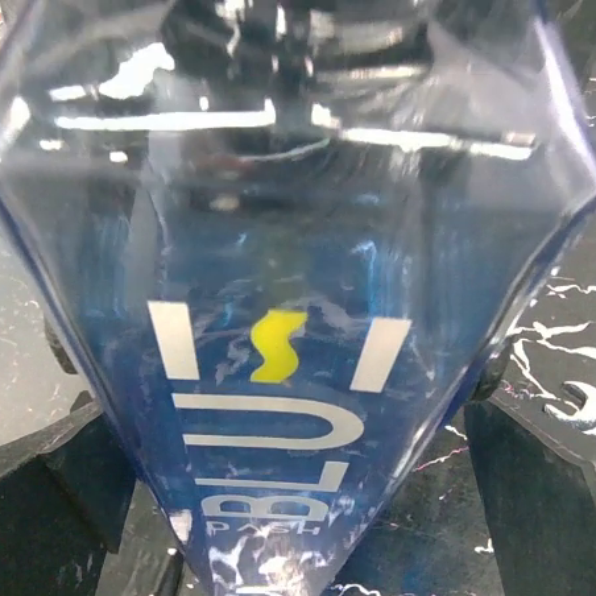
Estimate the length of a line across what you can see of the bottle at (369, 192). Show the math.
True span: about 6.9 cm
Edge pixels: (72, 357), (572, 80)
Span in pixels = sqrt((572 - 72)^2 + (357 - 80)^2) = 572 px
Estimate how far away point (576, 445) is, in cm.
9.9
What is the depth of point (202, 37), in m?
0.055
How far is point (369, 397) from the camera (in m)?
0.084
